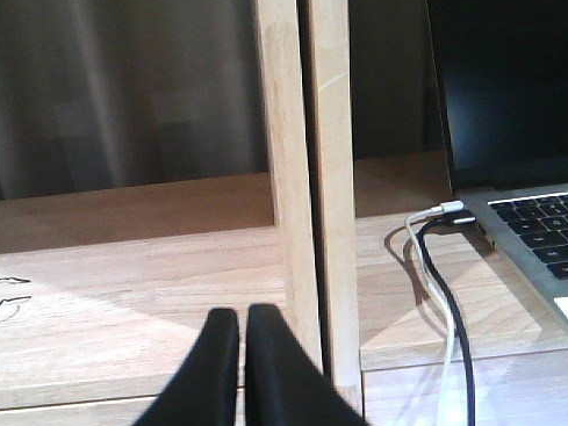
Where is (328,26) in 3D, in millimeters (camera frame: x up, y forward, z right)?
(89, 275, 21)

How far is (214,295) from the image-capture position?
42.4cm

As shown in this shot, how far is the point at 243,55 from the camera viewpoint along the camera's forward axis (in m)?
0.640

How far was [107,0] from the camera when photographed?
601mm

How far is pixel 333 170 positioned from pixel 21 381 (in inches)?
9.38

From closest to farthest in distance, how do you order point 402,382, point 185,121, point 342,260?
point 342,260 < point 402,382 < point 185,121

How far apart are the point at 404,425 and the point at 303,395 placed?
1.016 feet

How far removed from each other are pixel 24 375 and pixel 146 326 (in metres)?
0.082

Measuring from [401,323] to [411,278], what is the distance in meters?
0.054

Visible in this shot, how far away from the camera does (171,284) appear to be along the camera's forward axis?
44.0 centimetres

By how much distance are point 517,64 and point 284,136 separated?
1.012 feet

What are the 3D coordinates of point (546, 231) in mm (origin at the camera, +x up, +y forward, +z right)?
(-14, 448, 194)

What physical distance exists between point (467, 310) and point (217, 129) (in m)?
0.383

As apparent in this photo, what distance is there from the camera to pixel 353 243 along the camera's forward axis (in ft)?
1.086

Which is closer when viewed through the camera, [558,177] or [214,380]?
[214,380]

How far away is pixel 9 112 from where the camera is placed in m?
0.636

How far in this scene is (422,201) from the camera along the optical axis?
53.3 cm

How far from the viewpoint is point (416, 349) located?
368 mm

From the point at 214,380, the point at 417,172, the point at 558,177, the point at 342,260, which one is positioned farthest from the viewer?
the point at 417,172

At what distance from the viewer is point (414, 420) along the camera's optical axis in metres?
0.366

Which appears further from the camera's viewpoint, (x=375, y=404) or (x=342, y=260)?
(x=375, y=404)

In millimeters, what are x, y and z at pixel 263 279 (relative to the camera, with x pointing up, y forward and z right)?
(-51, 439, -16)

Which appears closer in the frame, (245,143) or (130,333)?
(130,333)
